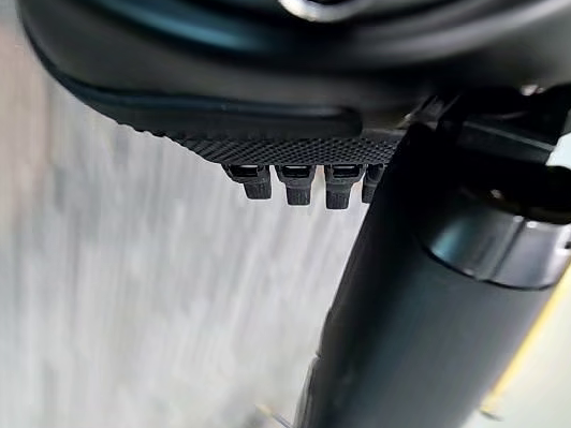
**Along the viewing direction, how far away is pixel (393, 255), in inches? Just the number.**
2.4

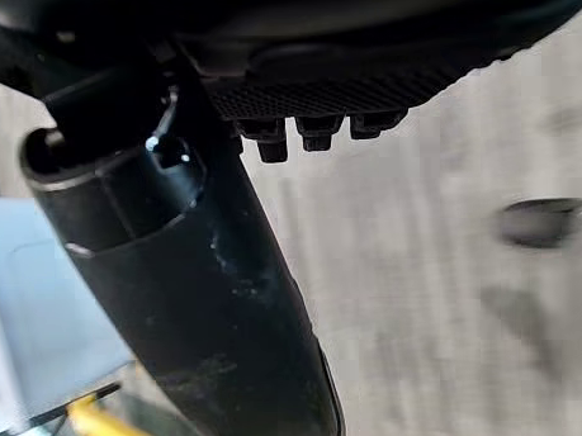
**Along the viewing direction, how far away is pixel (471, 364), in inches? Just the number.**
23.4

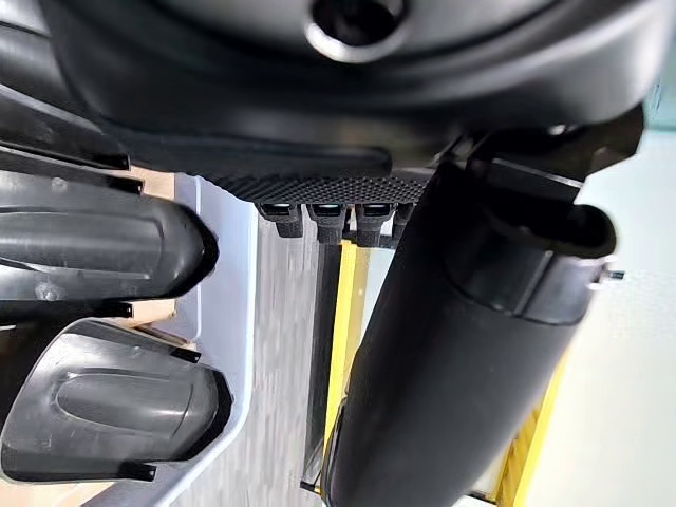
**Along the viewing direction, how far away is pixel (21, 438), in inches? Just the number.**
9.4

